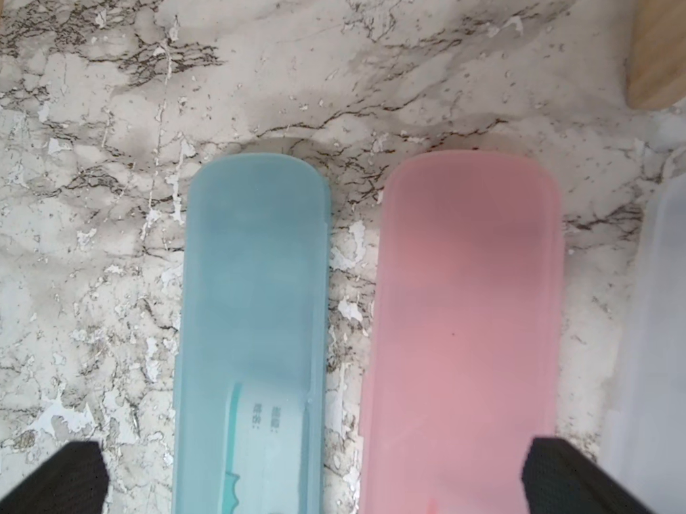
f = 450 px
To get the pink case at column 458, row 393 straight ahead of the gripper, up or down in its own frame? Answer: You'd move down.
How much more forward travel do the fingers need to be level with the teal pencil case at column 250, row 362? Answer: Still 0.103 m.
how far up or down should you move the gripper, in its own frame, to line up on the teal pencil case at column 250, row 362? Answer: Go 0.070 m down.
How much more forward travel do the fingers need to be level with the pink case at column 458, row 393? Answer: Still 0.078 m.
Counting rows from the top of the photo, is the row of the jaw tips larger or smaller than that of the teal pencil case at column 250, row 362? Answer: The row number is larger for the jaw tips.
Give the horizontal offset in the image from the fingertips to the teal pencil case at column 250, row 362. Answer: 0.026 m to the left, roughly.
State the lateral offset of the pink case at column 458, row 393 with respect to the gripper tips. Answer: About 0.065 m to the right, I think.
